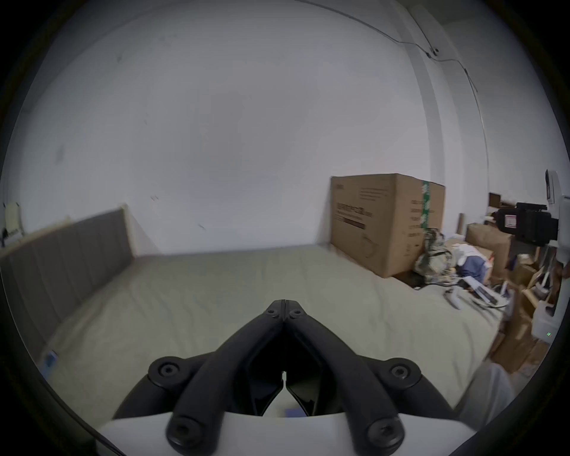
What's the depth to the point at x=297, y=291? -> 655 millimetres
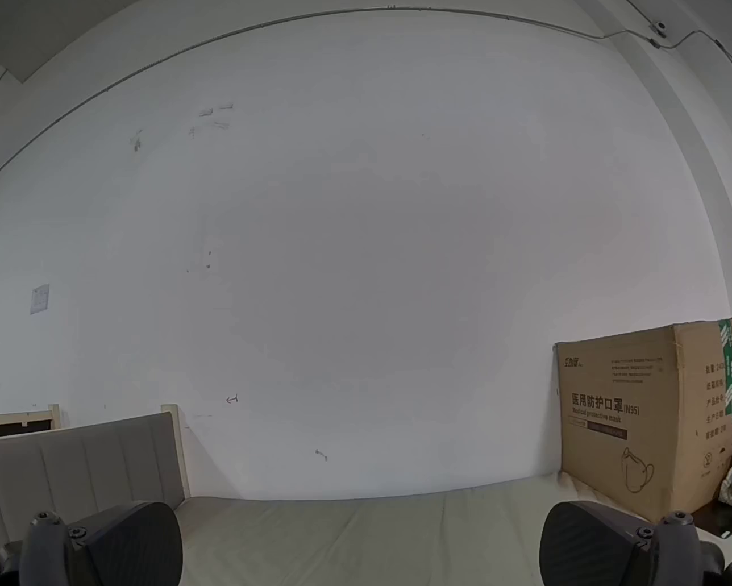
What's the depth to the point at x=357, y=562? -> 566 millimetres
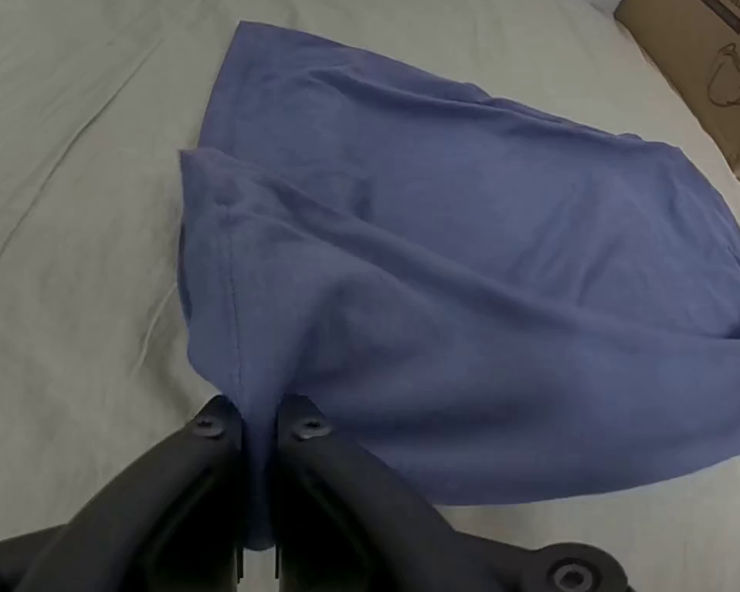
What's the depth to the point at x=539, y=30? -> 562 millimetres
